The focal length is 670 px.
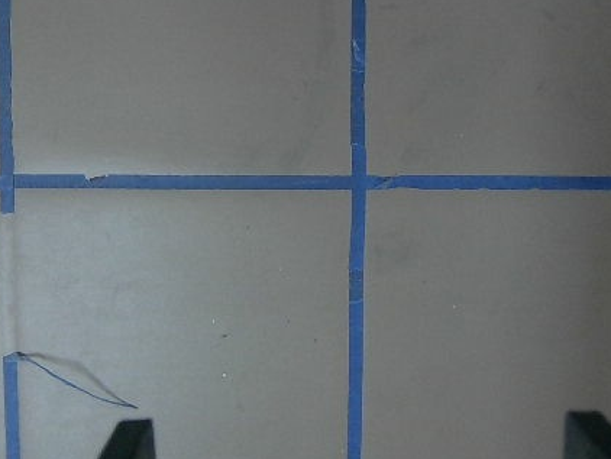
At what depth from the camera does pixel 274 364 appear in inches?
19.17

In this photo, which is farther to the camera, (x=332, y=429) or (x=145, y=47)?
(x=332, y=429)

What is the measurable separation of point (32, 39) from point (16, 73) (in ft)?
0.084

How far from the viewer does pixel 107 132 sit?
0.464 meters

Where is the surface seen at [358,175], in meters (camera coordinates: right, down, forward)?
(0.037, -0.037, 0.467)

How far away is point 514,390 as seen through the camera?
0.489 m

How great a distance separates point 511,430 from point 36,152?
1.278 feet

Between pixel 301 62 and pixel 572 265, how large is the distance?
23.7 centimetres

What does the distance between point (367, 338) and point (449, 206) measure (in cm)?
11.0

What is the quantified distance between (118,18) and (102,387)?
26.1 centimetres

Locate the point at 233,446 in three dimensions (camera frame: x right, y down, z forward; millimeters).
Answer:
(-52, 156, 496)

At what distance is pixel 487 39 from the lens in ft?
1.488

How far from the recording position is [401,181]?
1.535 feet

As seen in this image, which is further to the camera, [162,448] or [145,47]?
[162,448]

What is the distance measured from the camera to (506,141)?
463 mm

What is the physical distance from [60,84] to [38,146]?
4.6 cm

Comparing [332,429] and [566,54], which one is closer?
[566,54]

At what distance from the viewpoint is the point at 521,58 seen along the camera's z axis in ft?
1.494

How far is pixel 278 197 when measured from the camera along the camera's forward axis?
470mm

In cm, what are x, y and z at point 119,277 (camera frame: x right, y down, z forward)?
(-13.1, 3.4, 47.9)

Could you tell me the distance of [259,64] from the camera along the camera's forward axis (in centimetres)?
45.7
